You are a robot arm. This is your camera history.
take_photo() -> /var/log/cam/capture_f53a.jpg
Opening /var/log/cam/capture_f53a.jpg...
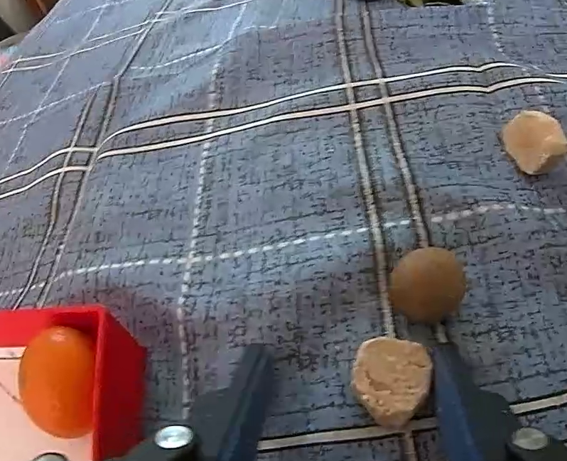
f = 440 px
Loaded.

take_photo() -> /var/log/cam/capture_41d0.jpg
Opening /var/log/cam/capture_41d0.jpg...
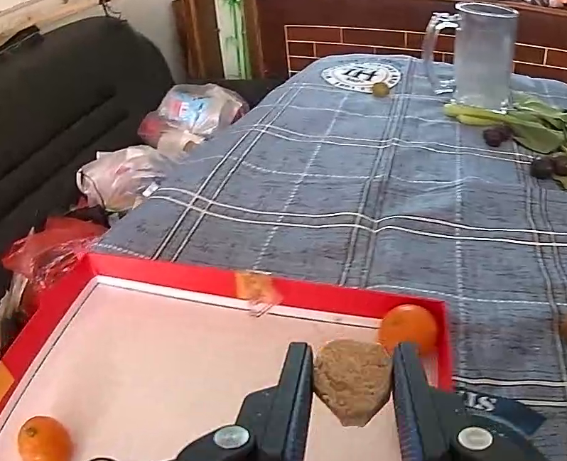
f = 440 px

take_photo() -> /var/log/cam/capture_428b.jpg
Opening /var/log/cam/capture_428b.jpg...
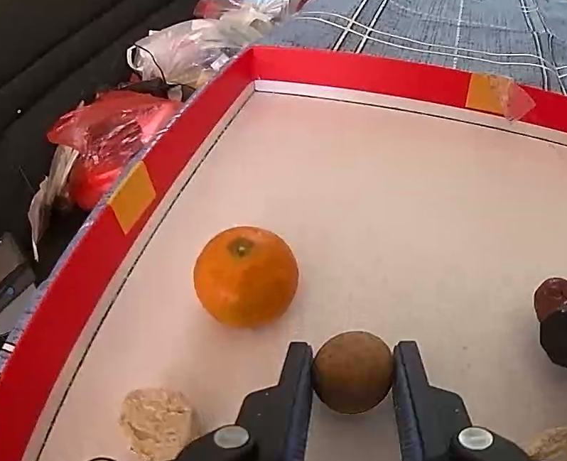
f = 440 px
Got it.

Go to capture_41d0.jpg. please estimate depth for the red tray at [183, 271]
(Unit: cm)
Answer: 29.2 cm.
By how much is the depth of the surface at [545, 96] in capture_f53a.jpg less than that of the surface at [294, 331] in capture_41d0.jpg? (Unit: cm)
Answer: 10.4 cm.
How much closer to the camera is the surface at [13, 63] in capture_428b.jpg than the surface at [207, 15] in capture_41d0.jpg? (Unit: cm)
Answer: 76.6 cm.
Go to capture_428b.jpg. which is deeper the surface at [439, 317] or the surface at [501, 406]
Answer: The surface at [439, 317].
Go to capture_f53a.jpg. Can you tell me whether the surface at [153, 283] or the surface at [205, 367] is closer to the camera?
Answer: The surface at [205, 367].
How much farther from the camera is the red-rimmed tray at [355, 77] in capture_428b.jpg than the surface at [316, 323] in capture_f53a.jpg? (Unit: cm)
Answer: 9.4 cm.
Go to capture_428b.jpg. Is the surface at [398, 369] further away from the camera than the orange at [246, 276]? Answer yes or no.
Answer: No.
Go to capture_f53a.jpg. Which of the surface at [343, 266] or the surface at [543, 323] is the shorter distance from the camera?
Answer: The surface at [543, 323].
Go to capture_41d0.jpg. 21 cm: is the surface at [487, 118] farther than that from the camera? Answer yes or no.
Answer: Yes.
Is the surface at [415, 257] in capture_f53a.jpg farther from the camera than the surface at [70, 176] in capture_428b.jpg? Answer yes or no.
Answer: No.
